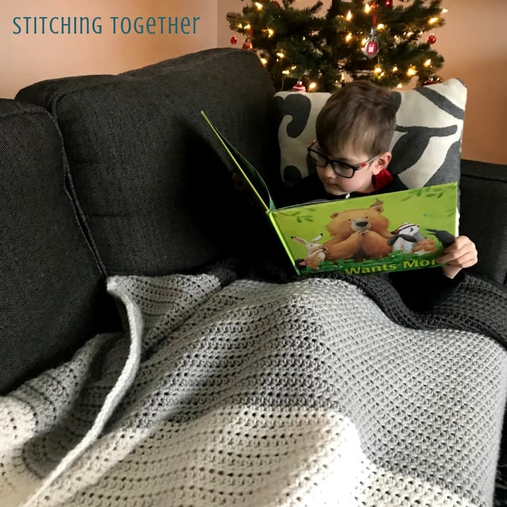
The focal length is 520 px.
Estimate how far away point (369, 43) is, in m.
1.76
